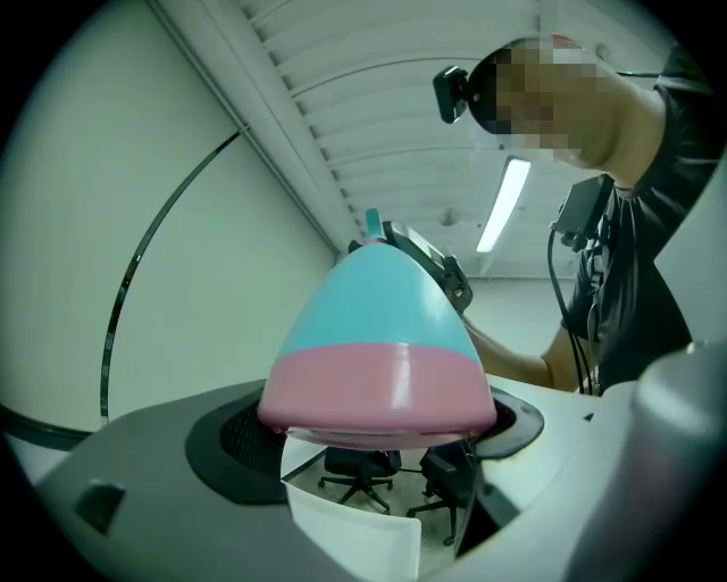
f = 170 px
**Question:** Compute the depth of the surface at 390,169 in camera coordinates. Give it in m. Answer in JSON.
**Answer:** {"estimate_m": 1.5}

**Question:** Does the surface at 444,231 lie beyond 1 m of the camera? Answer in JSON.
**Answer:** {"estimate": true}

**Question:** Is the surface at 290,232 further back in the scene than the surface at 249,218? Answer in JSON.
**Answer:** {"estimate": true}

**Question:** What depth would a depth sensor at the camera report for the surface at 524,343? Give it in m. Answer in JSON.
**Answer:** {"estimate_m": 2.1}

